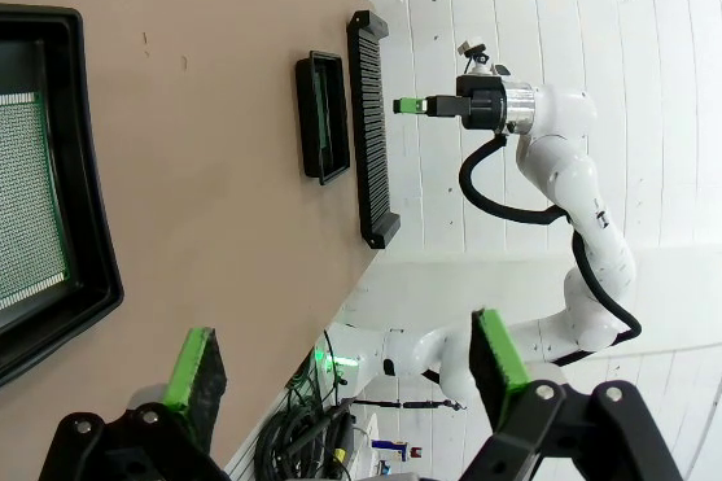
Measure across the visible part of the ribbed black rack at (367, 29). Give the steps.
True span: about 47.1 cm
Edges: (366, 10), (380, 248)
Span in the image = sqrt((380 - 366)^2 + (248 - 10)^2) = 238 px
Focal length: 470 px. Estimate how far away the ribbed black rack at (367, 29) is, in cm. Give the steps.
Distance = focal length * true span / span in the image = 470 * 47.1 / 238 = 93.0 cm
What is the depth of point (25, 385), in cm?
21.1
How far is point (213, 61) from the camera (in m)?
0.433
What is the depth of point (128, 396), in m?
0.300
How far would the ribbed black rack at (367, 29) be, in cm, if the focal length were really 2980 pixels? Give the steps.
Distance = focal length * true span / span in the image = 2980 * 47.1 / 238 = 589.7 cm
